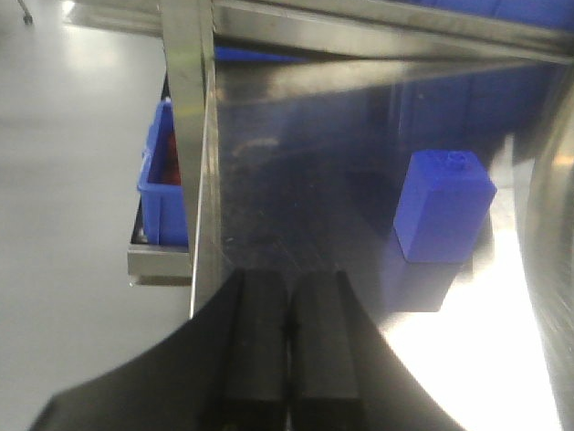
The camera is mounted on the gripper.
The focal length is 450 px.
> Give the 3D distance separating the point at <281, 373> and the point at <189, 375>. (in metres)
0.017 metres
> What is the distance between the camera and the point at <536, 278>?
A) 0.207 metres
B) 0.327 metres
B) 0.327 metres
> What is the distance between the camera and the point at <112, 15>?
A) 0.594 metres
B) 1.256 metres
A) 0.594 metres
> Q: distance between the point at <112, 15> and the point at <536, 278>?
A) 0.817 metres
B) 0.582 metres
B) 0.582 metres
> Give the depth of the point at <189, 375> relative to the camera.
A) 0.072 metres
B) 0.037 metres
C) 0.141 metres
A) 0.072 metres
